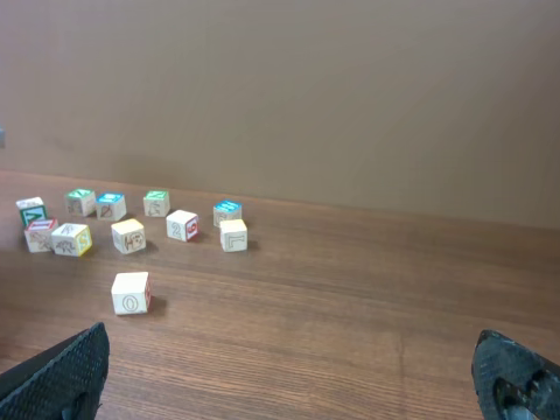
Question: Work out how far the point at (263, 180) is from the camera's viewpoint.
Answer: roughly 64.1cm

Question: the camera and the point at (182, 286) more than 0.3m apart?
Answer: yes

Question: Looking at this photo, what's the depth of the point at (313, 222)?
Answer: roughly 57.5cm

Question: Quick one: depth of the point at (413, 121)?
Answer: roughly 55.9cm

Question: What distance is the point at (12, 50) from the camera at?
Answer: roughly 62.0cm

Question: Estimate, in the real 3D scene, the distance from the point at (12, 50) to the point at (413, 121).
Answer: roughly 64.9cm

